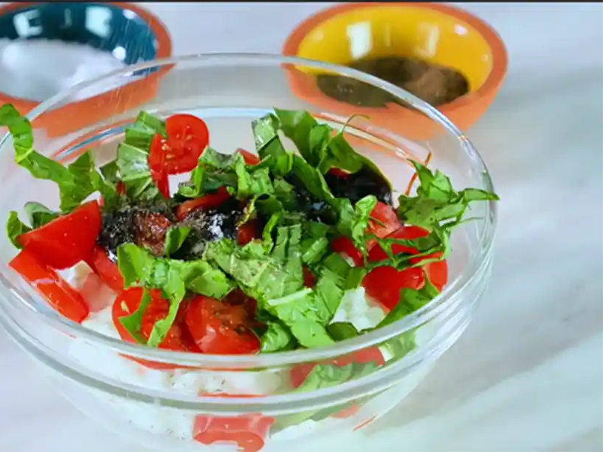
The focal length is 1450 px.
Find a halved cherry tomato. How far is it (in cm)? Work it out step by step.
Position in the image: (149, 320)
Opposite edges: (118, 295), (198, 352)
Size in the image = √((198 − 118)² + (352 − 295)²) = 98 px
True size ≈ 2.7 cm
Depth = focal length × true size ÷ size in the image = 1450 × 2.7 ÷ 98 = 39.9 cm
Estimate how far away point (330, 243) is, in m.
0.431
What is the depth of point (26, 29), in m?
0.596
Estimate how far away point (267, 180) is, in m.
0.425
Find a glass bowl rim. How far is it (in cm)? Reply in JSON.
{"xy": [241, 359], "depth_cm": 37.2}
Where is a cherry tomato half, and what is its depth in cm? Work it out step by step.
Position in the image: (405, 278)
Opposite edges: (365, 291), (438, 254)
Size in the image = √((438 − 365)² + (291 − 254)²) = 82 px
True size ≈ 2.4 cm
Depth = focal length × true size ÷ size in the image = 1450 × 2.4 ÷ 82 = 42.4 cm
